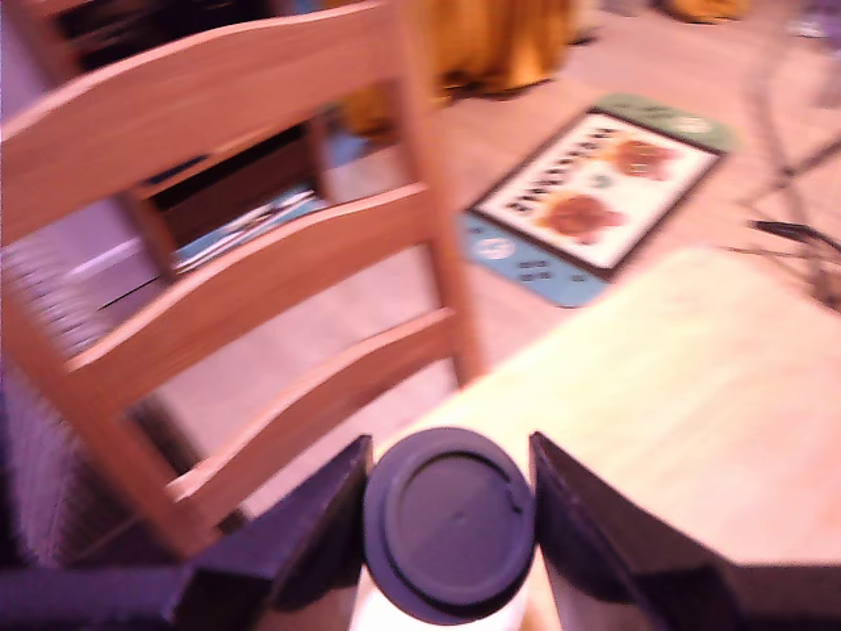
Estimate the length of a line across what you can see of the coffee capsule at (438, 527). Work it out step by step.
Physical size ≈ 3.2 cm
Opposite edges: (363, 527), (532, 527)
Apparent size = 532 − 363 = 169 px
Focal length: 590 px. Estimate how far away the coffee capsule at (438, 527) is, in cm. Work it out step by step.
Depth = focal length × physical size / apparent size = 590 × 3.2 / 169 = 11.2 cm
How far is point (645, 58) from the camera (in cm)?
197.4
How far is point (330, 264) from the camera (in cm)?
45.1
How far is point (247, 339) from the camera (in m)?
1.334
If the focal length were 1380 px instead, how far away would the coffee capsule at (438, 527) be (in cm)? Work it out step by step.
Depth = focal length × physical size / apparent size = 1380 × 3.2 / 169 = 26.1 cm
